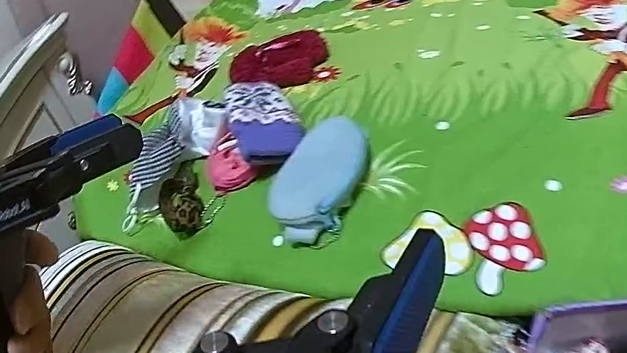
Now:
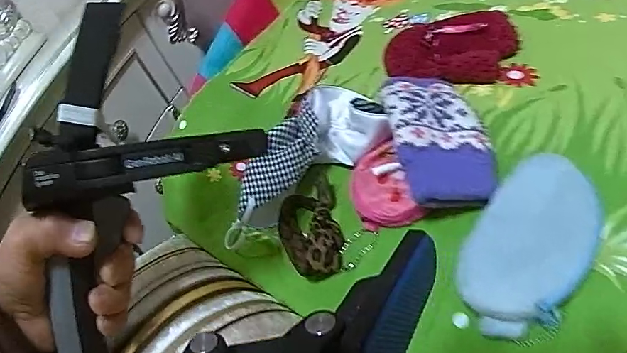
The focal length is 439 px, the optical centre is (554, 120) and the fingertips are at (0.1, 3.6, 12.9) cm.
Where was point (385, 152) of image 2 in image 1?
[229, 137]
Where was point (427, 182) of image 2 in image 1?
[249, 145]
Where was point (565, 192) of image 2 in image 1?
[341, 137]
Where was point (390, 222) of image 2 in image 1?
[233, 185]
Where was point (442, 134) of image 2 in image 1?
[263, 114]
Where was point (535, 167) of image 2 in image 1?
[324, 125]
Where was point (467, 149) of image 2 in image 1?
[280, 122]
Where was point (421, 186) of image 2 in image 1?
[245, 148]
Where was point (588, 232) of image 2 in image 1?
[353, 157]
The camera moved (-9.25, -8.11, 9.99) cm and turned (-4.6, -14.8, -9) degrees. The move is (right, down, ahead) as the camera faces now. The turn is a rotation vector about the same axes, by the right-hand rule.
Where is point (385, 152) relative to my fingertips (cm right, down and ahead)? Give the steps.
Same point in image 1: (229, 137)
Lens distortion: too large to triangulate
Estimated depth ≈ 31.8 cm
Right of the camera ≈ -12.9 cm
Down from the camera ≈ 2.4 cm
From the fingertips = (right, down, depth) − fingertips = (-12.9, 2.4, 31.8) − (0.1, 3.6, 12.9) = (-13.0, -1.2, 18.9) cm
If I closed now, would that point be between the fingertips? no
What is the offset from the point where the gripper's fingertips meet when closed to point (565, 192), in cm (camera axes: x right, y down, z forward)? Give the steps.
Same point in image 1: (341, 137)
Lens distortion: noticeable, but triangulation still works here
With the camera's turn undone = (341, 137) rotated by (4.6, 14.8, 9) degrees = (470, 79)
Shift in y = 79 − 192 = -113 px
Pixels from centre = 79 − 120 = -41 px
Depth = (focal length × move down − pixels from centre × move ahead) ÷ shift = (439 × (-8.11) − (-41) × 9.99) ÷ (-113) = (-3560.29 − (-409.59)) ÷ (-113) = -3150.7 ÷ (-113) = 27.9 cm
Right of the camera = (x − centre x) × depth ÷ focal length = (565 − 554) × 27.9 ÷ 439 = 0.7 cm
Down from the camera = (y − centre y) × depth ÷ focal length = (192 − 120) × 27.9 ÷ 439 = 4.6 cm
From the fingertips = (right, down, depth) − fingertips = (0.7, 4.6, 27.9) − (0.1, 3.6, 12.9) = (0.6, 1.0, 15.0) cm
If I closed now, would that point be between the fingertips? no
